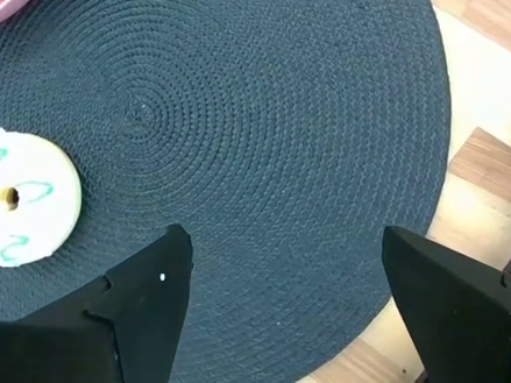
lateral gap from the gripper to the white-iced donut at (14, 184): left: 154 mm
end effector approach distance the white-iced donut at (14, 184): 114 mm
